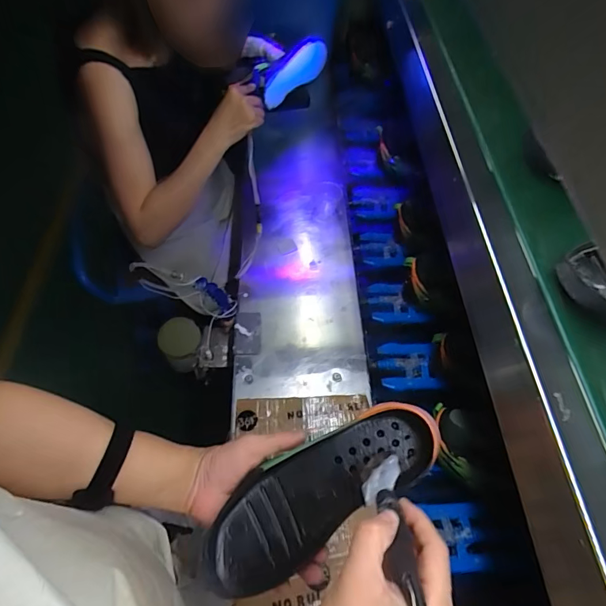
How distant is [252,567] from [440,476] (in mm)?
412

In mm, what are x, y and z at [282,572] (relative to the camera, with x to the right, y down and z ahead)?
(-18, 247, 397)

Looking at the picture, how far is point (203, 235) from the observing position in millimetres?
1047

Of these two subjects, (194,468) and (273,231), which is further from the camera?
(273,231)

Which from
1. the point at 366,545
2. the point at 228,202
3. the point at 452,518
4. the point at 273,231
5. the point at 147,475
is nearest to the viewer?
the point at 366,545

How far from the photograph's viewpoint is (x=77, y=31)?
0.717 metres

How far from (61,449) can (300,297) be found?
20.23 inches

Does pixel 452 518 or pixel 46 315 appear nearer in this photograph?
pixel 452 518

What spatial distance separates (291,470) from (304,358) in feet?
1.147

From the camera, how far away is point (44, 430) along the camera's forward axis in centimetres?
41.5

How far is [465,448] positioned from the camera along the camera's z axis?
66.1 centimetres

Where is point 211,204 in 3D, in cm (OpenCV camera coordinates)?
(-22.7, -24.7, 105.9)

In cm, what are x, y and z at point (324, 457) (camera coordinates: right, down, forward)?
(2.3, 15.7, 43.5)

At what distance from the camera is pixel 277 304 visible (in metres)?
0.838

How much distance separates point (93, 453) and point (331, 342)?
17.97 inches

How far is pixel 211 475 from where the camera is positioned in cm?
44.3

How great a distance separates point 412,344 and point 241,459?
19.00 inches

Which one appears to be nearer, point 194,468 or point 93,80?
point 194,468

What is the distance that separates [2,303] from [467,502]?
137.8 centimetres

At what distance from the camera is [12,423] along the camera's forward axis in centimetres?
40.4

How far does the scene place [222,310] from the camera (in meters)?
0.769

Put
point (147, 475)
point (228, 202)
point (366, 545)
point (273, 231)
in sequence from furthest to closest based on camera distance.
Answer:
1. point (228, 202)
2. point (273, 231)
3. point (147, 475)
4. point (366, 545)

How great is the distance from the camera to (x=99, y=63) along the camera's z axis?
0.678m
